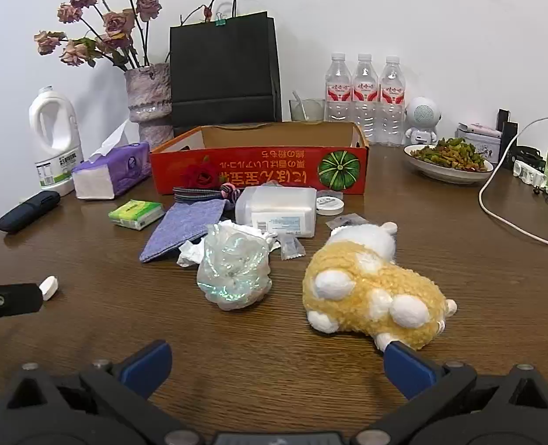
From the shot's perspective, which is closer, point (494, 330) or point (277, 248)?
point (494, 330)

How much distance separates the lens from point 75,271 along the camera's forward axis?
1.065ft

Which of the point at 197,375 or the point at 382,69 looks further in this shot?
the point at 382,69

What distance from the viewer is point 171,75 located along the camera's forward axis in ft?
2.342

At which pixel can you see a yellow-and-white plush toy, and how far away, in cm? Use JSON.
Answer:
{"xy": [370, 286], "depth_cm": 19.9}

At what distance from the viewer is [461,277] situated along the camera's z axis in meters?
0.276

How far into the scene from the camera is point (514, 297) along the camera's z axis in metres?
0.240

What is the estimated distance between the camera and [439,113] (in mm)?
671

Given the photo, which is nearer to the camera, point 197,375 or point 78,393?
point 78,393

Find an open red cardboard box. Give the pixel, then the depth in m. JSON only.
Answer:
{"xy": [260, 170], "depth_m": 0.464}

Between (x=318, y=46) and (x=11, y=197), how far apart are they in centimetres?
146.5

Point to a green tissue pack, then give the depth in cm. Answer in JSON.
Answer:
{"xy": [136, 213], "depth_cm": 39.9}

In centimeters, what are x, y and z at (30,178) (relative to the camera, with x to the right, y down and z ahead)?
(-104.4, -22.7, 111.0)

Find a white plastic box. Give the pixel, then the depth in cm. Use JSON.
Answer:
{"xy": [278, 211], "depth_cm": 34.0}

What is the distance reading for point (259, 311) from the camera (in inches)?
9.97

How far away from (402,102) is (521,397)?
0.748 m

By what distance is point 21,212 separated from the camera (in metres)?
0.471

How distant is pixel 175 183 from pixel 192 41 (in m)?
0.418

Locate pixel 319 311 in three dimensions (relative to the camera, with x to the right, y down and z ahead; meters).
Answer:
(0.031, 0.060, 0.212)

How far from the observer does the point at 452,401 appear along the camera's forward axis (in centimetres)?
6.3

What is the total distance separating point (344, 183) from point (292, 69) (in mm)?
461

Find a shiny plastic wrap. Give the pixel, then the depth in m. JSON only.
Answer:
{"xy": [234, 273], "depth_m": 0.240}

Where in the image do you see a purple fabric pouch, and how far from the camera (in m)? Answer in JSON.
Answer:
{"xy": [186, 229], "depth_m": 0.327}
